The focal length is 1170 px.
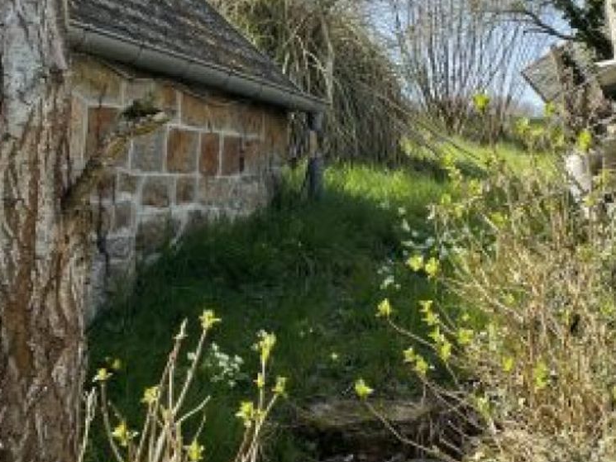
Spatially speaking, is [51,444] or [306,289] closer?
[51,444]

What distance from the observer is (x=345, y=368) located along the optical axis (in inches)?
268

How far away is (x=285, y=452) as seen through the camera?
5.83 metres

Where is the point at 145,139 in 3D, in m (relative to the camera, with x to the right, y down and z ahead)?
(-1.02, -0.58, 7.39)

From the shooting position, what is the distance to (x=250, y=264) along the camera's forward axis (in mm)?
8034

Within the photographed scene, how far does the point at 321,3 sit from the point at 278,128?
1952 mm

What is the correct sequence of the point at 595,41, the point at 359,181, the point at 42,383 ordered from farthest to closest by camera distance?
the point at 595,41
the point at 359,181
the point at 42,383

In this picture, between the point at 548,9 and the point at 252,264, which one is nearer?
the point at 252,264

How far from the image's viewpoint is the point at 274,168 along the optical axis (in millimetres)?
9814

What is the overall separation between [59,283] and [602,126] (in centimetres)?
369

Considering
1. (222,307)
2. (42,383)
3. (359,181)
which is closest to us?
(42,383)

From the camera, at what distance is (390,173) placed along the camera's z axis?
11.1 meters

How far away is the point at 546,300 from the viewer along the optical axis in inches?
192

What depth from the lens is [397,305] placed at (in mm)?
7534

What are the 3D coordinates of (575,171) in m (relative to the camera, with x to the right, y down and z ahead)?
(1.34, -0.30, 5.80)

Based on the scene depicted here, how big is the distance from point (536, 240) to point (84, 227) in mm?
2714

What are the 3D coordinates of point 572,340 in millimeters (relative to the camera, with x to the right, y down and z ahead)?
(1068, 439, 4714)

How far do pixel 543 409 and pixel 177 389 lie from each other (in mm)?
2213

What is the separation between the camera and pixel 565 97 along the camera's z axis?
566 centimetres

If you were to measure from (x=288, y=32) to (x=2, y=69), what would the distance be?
8550 millimetres

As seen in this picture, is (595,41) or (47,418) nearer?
(47,418)

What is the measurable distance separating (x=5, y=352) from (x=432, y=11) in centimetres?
1393

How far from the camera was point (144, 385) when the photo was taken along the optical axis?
19.7 feet
